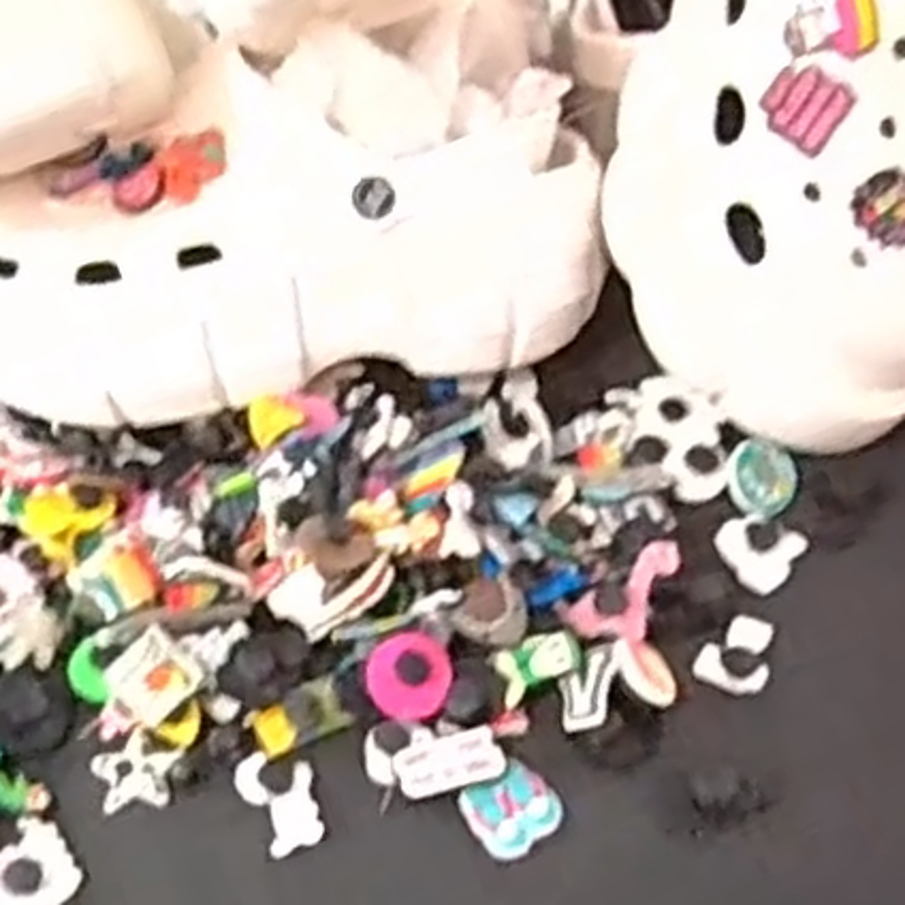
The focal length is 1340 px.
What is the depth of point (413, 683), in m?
0.407
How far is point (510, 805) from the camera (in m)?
0.388
